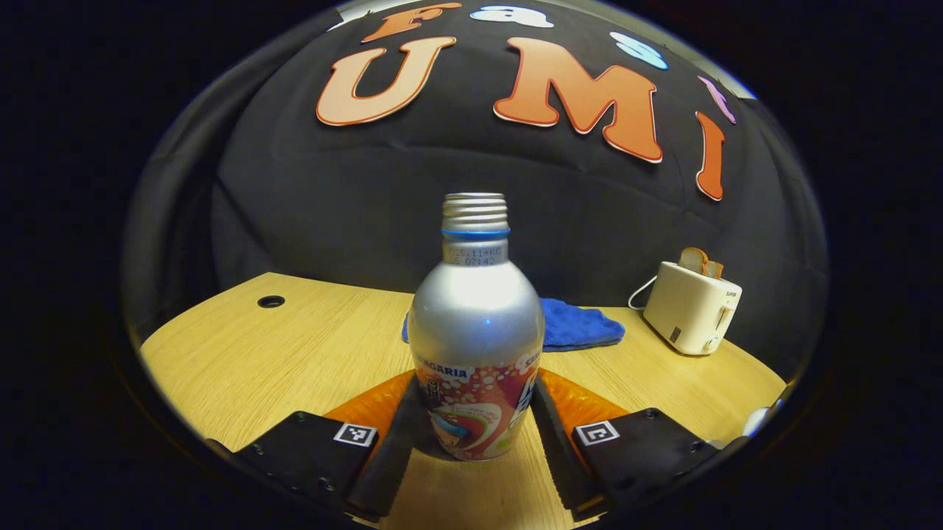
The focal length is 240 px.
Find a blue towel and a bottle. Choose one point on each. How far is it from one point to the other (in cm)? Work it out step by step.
Blue towel: pixel (580, 328), depth ≈ 35.8 cm
Bottle: pixel (476, 313), depth ≈ 8.5 cm
Gap in the image plane ≈ 21.0 cm
Depth gap = 35.8 - 8.5 = 27.3 cm
Total distance = sqrt(gap in the image plane^2 + depth gap^2) = sqrt(21.0^2 + 27.3^2) = 34.4 cm
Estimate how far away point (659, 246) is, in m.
0.47
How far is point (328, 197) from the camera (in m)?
0.43
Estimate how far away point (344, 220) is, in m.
0.45
